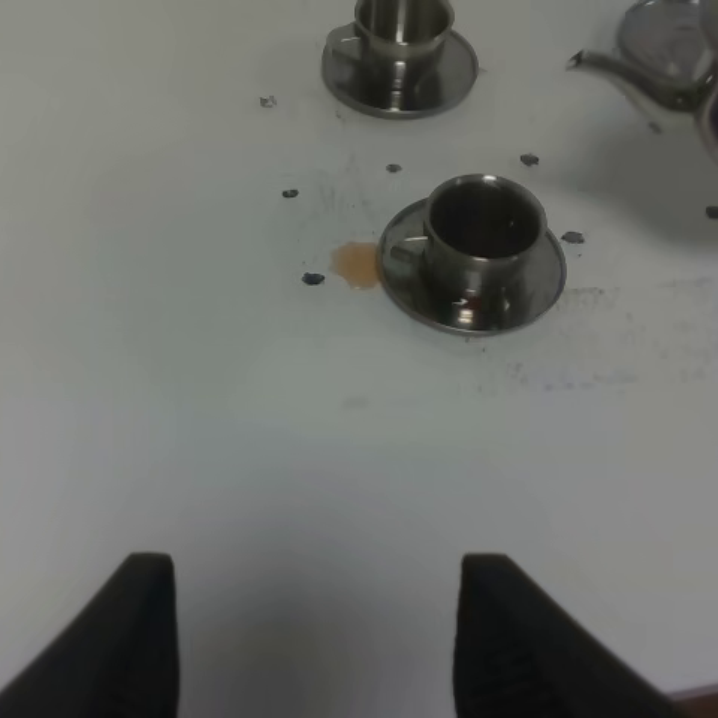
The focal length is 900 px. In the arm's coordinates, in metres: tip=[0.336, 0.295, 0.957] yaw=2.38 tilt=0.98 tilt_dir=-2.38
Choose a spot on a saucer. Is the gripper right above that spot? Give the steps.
Saucer: pixel (501, 313)
Where the gripper would land: below the image
Gap right in the image: about 0.110 m
Gap up in the image: about 0.213 m
Image right, in the arm's axes = (cos(yaw), sin(yaw)) = (cos(2.38), sin(2.38)) = (-0.724, 0.690)
Image up, in the arm's axes = (-sin(yaw), cos(yaw)) = (-0.690, -0.724)
Move = gap right * image right + gap up * image up = 0.110 * (-0.724, 0.690) + 0.213 * (-0.690, -0.724) = (-0.227, -0.078) m
Target = tip + move = (0.336, 0.295) + (-0.227, -0.078) = (0.109, 0.217) m
Length of the move = sqrt((-0.227)^2 + (-0.078)^2) = 0.240 m
Lined up (within 0.02 m)? 0.240 >= 0.02, so no
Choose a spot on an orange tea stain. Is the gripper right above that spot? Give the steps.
Orange tea stain: pixel (355, 261)
Where the gripper would land: below the image
Gap right in the image: about 0.044 m
Gap up in the image: about 0.254 m
Image right, in the arm's axes = (cos(yaw), sin(yaw)) = (cos(2.38), sin(2.38)) = (-0.724, 0.690)
Image up, in the arm's axes = (-sin(yaw), cos(yaw)) = (-0.690, -0.724)
Move = gap right * image right + gap up * image up = 0.044 * (-0.724, 0.690) + 0.254 * (-0.690, -0.724) = (-0.207, -0.154) m
Target = tip + move = (0.336, 0.295) + (-0.207, -0.154) = (0.129, 0.141) m
Length of the move = sqrt((-0.207)^2 + (-0.154)^2) = 0.258 m
Lined up (within 0.02 m)? 0.258 >= 0.02, so no
